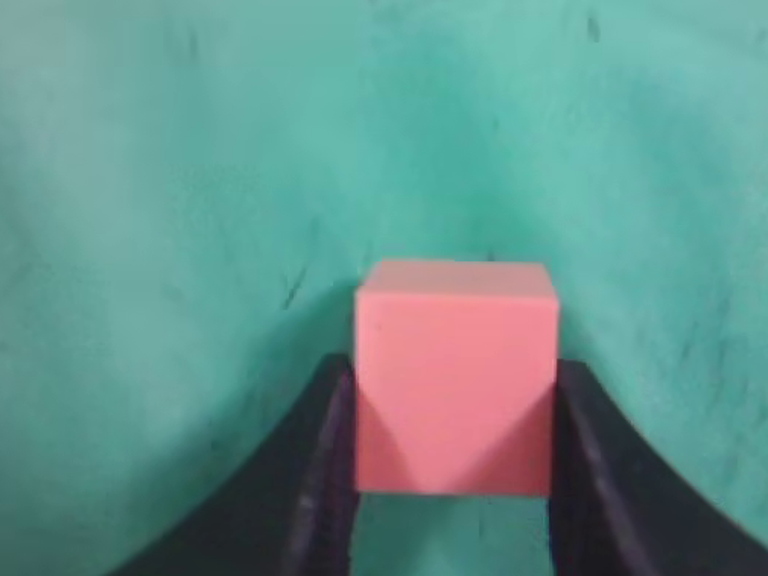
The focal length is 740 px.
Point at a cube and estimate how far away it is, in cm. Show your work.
Position in the image: (456, 336)
Opposite edges: (356, 376), (554, 379)
Apparent size = √((554 - 356)² + (379 - 376)²) = 198 px
True size ≈ 2.8 cm
Distance = focal length × true size / apparent size = 740 × 2.8 / 198 = 10.5 cm
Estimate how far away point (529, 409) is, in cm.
10.5
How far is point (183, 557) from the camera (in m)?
0.066
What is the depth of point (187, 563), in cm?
6.5
